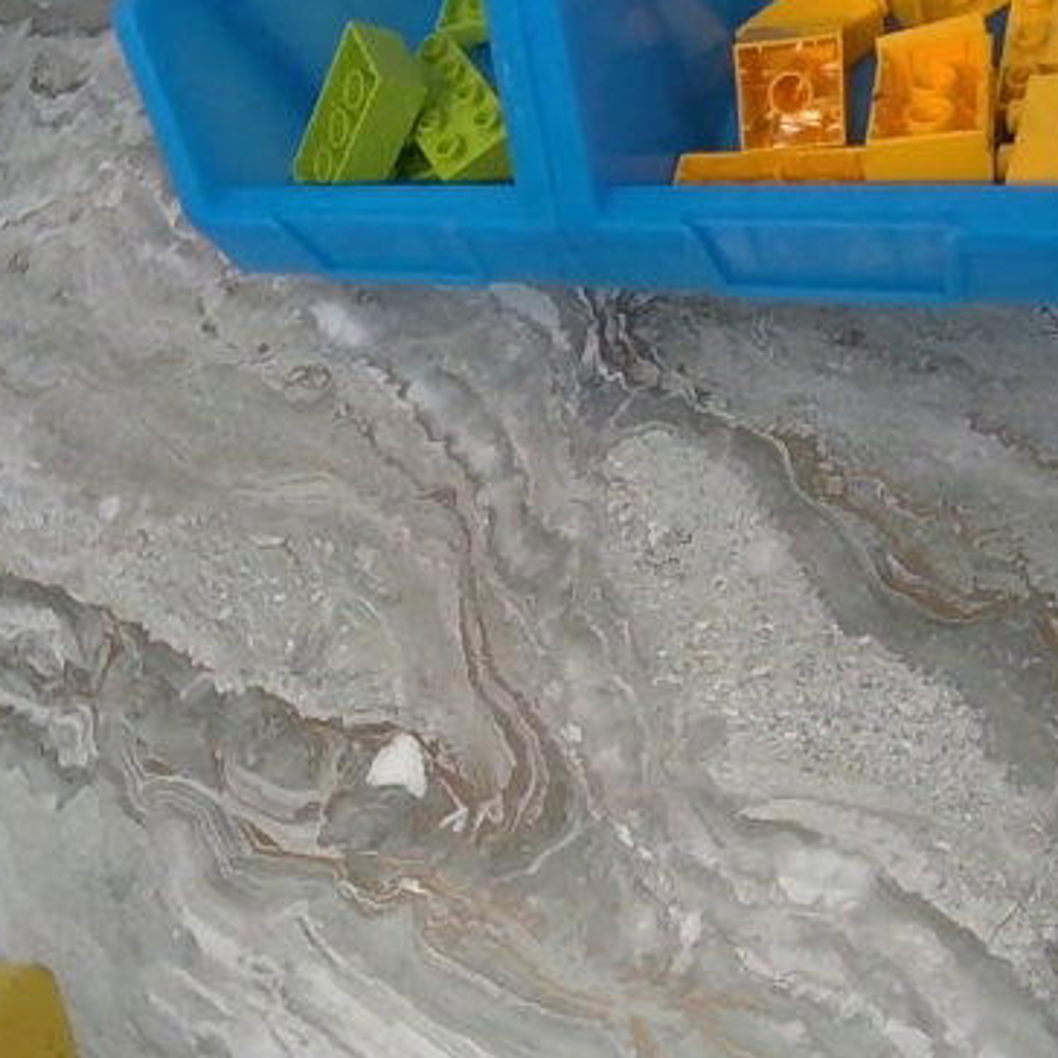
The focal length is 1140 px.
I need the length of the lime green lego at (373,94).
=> 5.3 centimetres
